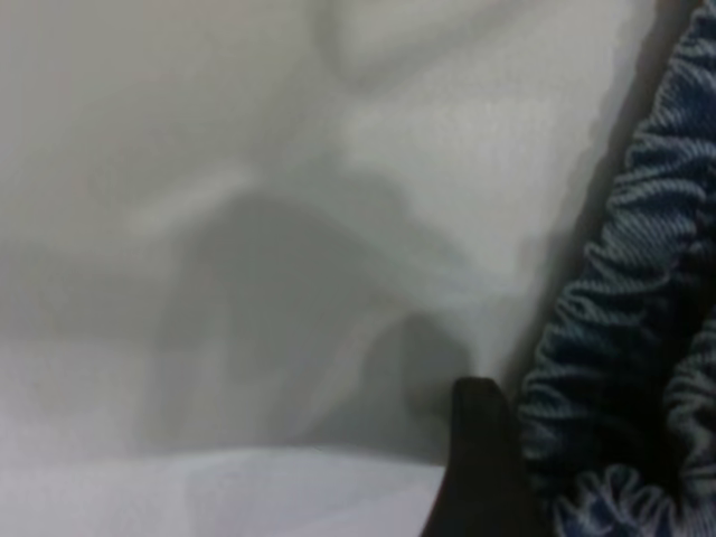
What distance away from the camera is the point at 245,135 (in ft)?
0.385

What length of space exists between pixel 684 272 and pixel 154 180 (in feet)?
0.317

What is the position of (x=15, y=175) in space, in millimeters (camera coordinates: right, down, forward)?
(-56, -16, 110)

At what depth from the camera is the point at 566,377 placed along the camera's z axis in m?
0.132

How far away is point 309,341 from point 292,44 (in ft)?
0.182

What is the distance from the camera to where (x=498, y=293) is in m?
0.147

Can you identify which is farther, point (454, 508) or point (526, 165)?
point (526, 165)

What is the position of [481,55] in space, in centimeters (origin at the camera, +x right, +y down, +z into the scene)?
(2.1, -4.1, 12.6)

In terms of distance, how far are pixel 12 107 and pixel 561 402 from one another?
0.108 metres

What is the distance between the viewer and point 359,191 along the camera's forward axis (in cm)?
12.8

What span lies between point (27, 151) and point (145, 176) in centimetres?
1.8

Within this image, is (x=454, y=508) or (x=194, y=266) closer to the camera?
(x=454, y=508)

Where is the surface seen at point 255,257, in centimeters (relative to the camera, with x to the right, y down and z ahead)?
(-2.0, -0.4, 12.5)

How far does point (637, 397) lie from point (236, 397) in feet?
0.253

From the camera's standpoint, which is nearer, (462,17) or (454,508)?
(454,508)

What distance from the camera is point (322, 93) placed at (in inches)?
4.69

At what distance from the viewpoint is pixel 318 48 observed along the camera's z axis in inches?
4.59

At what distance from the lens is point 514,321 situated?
0.151 meters

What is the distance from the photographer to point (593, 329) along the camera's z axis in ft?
0.429

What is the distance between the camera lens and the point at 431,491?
159 mm
